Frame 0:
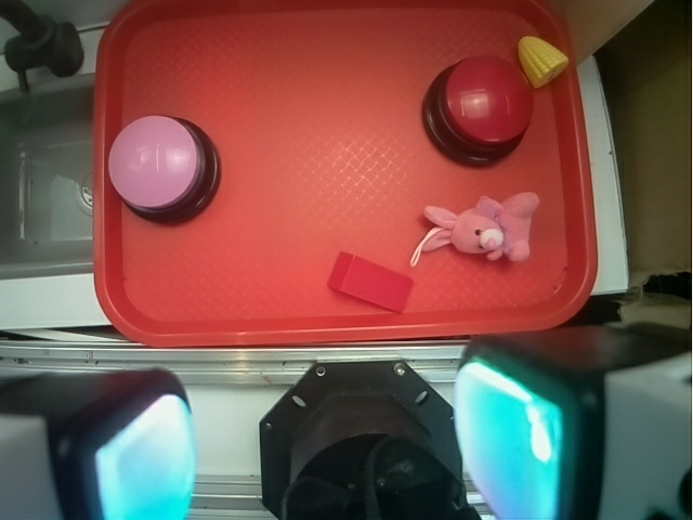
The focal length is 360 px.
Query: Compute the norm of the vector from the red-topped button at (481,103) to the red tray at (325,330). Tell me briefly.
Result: ~21.1 cm
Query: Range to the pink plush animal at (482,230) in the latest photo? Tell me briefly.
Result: 26.6 cm.
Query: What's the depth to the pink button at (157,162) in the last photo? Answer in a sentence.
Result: That's 25.9 cm.
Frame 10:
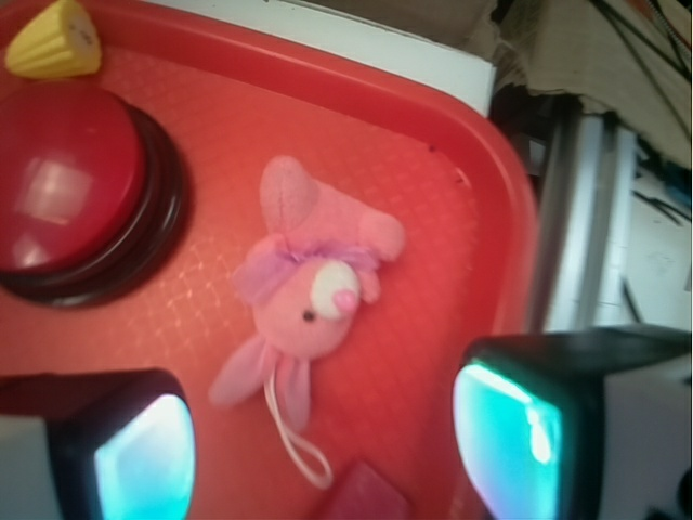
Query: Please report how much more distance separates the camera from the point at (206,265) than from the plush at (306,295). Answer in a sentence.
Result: The point at (206,265) is 2.8 cm farther back.
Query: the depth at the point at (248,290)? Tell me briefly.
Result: Around 11.8 cm.
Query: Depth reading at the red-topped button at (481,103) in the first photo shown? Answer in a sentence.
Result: It's 26.4 cm away.
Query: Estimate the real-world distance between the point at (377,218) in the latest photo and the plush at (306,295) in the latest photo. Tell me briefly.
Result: Best guess: 3.8 cm.
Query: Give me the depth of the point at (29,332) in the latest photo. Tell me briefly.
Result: Roughly 13.1 cm.
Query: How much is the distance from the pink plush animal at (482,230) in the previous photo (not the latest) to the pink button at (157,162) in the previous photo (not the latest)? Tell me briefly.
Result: About 24.7 cm, straight-line.
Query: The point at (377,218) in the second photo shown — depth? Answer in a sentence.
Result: I'd estimate 12.8 cm.
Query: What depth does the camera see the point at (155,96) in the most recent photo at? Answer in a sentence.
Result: That's 15.6 cm.
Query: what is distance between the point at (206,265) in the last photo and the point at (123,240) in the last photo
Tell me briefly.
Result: Somewhere around 3.3 cm.
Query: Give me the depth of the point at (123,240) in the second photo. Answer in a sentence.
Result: It's 11.9 cm away.
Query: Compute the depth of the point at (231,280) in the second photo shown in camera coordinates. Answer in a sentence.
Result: It's about 14.2 cm away.
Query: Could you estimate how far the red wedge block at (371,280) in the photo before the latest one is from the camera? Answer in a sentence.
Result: The red wedge block at (371,280) in the photo before the latest one sits about 28.2 cm away.
